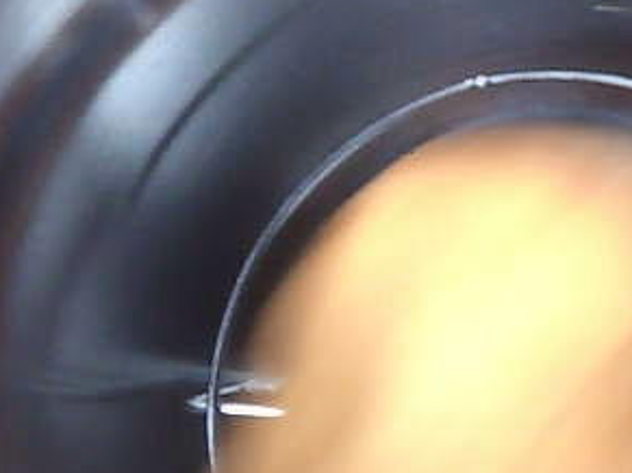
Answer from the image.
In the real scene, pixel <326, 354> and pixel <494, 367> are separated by 2cm, point to point.
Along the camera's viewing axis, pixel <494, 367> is 11cm out.
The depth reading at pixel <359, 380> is 11cm.
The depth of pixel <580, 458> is 11cm.
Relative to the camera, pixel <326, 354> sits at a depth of 12cm.
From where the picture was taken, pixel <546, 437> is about 11cm away.
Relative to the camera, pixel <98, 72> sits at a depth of 12cm.
